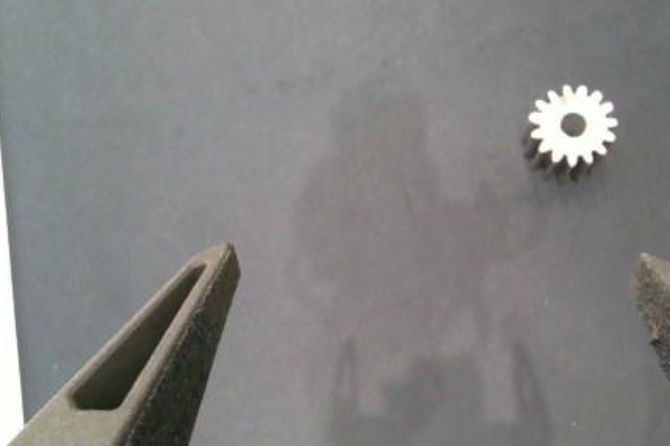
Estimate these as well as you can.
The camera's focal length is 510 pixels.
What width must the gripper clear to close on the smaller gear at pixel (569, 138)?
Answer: About 5.1 cm
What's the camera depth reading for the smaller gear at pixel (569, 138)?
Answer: About 30.3 cm
